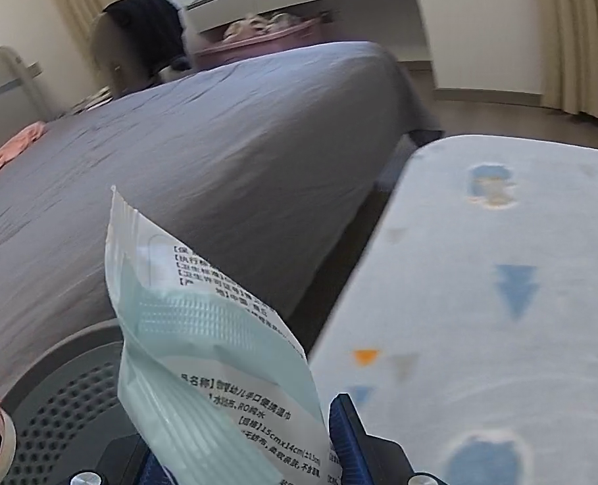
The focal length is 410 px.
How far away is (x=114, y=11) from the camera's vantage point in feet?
5.016

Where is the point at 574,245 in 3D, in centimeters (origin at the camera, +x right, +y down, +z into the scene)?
(22.6, -0.9, 27.6)

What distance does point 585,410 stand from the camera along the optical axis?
0.572 ft

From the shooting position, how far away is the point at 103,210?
1.622 ft

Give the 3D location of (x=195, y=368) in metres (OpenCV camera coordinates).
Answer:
(-0.019, 0.023, 0.071)

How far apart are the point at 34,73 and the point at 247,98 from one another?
2.202 m

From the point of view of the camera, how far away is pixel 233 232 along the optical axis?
53.7cm

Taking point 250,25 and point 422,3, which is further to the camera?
point 250,25

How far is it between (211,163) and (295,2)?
187.7cm

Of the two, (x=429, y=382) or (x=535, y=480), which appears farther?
(x=429, y=382)

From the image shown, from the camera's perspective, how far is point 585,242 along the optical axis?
0.907ft

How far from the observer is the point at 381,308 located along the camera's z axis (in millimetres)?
277

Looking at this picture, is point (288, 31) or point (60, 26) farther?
point (60, 26)

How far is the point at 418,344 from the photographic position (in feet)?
0.800

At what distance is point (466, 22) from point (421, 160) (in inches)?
59.41

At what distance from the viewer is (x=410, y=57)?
2.193 metres

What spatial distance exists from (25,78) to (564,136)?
8.886ft

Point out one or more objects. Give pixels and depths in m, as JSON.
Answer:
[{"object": "packet", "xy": [225, 392], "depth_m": 0.074}, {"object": "bin", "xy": [68, 392], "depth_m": 0.318}]
